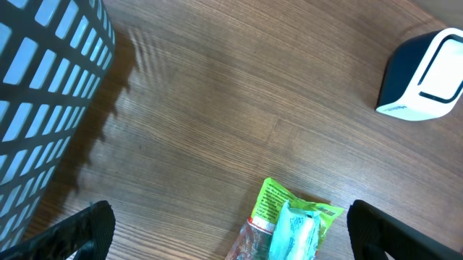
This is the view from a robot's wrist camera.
### Tell the distance of the fingers tips to the green packet. Measure in inches. Tell me briefly.
roughly 10.0 in

